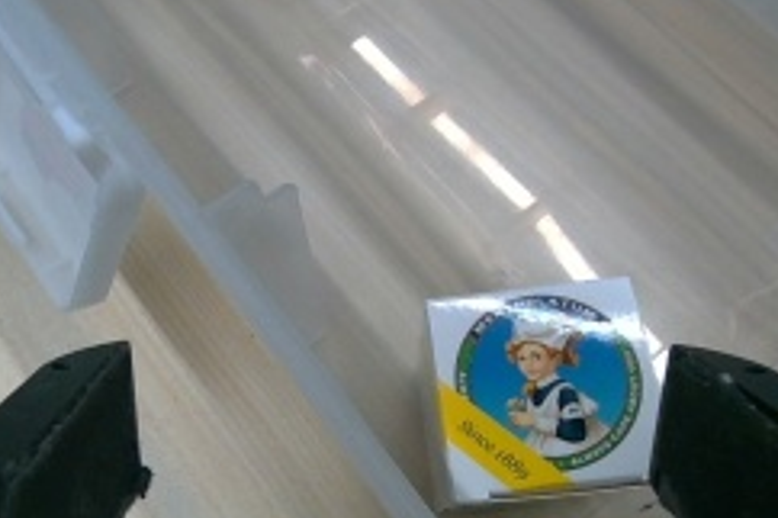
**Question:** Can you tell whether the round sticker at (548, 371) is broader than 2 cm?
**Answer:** yes

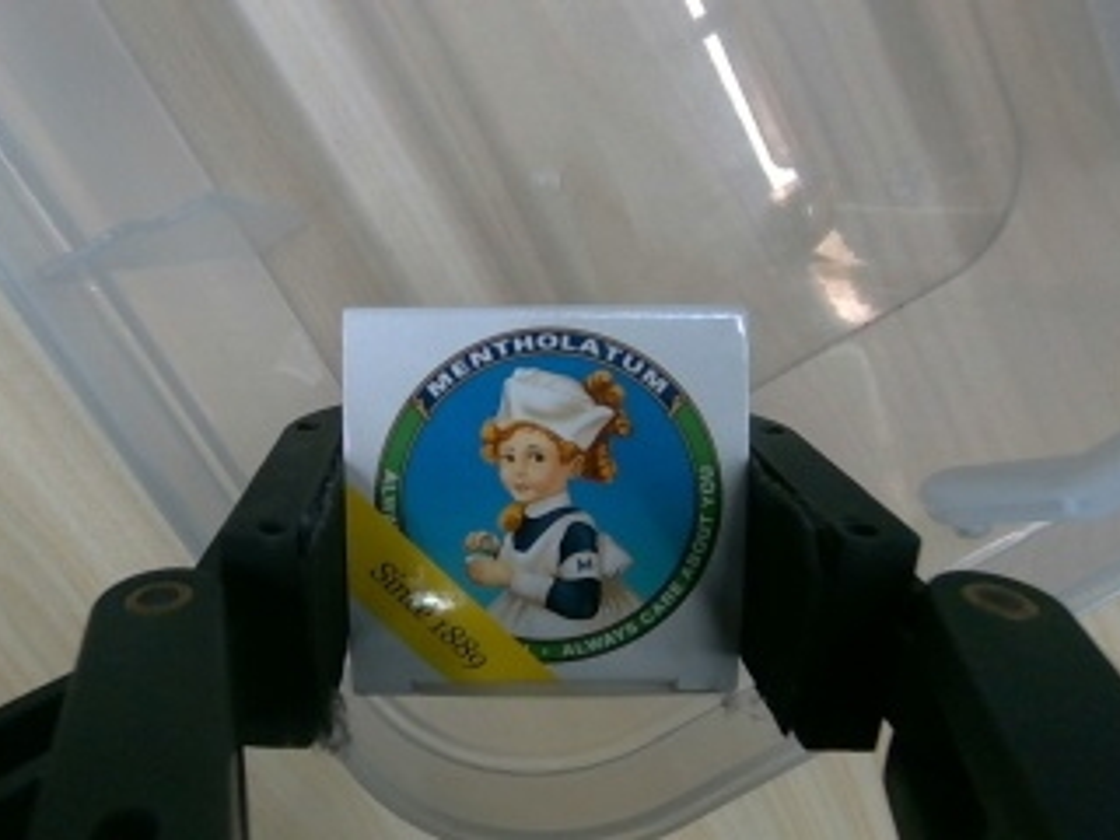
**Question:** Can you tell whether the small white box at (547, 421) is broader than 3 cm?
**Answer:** yes

